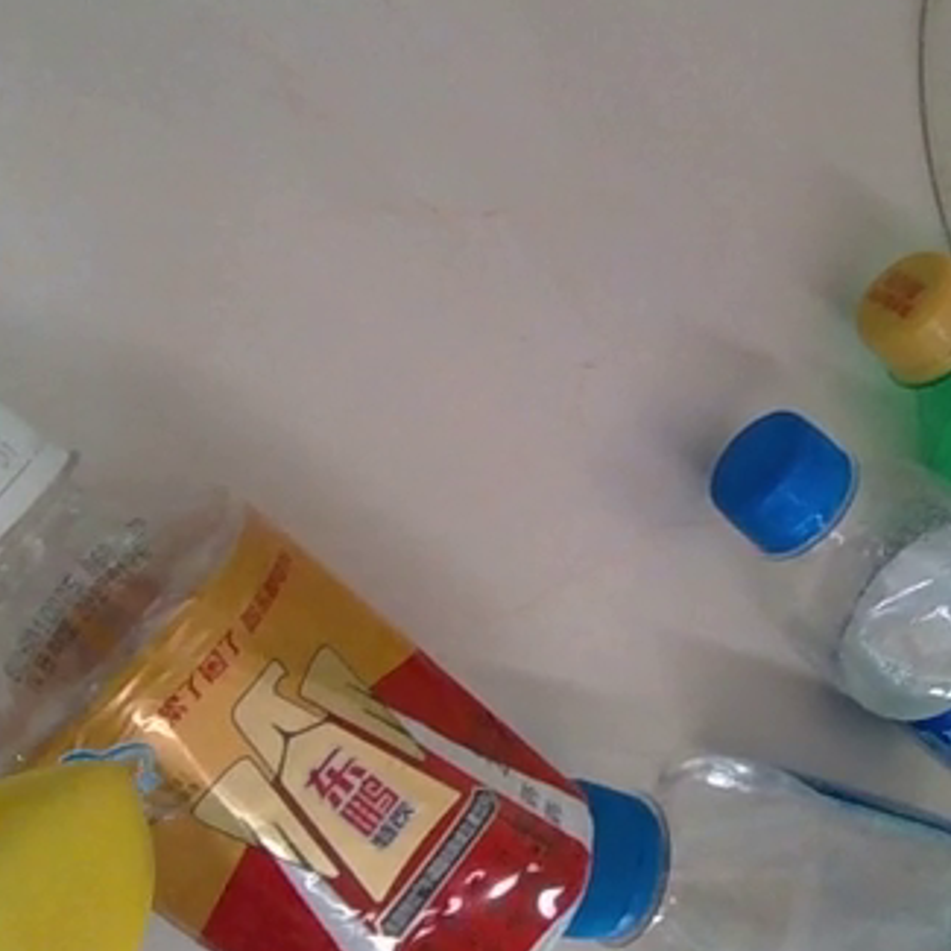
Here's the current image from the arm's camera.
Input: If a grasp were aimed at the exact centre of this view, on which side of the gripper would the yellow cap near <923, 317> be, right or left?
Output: right
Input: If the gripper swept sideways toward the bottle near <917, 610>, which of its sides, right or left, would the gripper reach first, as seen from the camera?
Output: left
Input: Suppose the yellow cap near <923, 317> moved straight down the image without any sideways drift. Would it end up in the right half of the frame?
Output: yes
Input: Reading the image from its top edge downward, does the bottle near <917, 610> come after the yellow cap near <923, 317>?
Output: yes
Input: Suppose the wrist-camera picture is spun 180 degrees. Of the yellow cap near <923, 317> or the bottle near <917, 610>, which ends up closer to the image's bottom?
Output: the yellow cap
